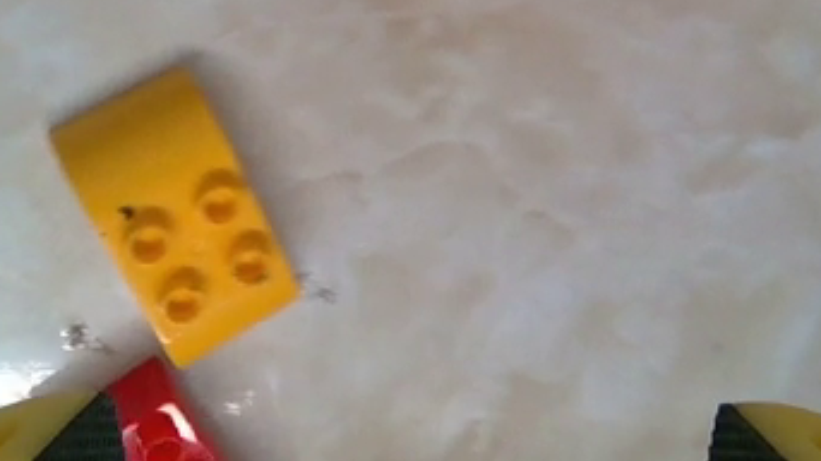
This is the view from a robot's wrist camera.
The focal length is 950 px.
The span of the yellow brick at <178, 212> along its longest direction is 2 inches.
